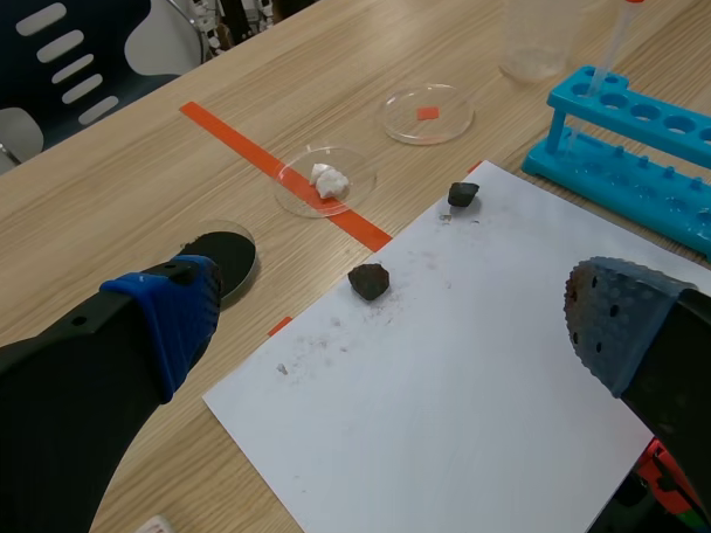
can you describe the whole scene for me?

two dark gripper fingers with blue textured tips reach over a light wood table, where two dark rock-like lumps sit on a white sheet of paper with some dark crumbs around them. behind the paper are shallow clear dishes, one holding a crumpled white lump, along with strips of orange-red tape and a blue rack with a tube in it. a dark chair with slots in its back is at the top left.

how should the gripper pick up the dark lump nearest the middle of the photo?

close the fingers gently on its opposite sides and lift straight up, since it may be crumbly.

When you look at this picture and think about how far things are from the camera, which would you say is nearer, the surface at [345, 327] or the surface at [398, 511]?

surface at [398, 511]

Tell me the distance from the viewpoint to the white paper sheet at [466, 388]. (in mm) A rough figure will do.

278

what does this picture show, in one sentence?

a gripper over a wooden table with dark lumps on white paper, some clear round dishes, orange-red tape and a blue tube rack.

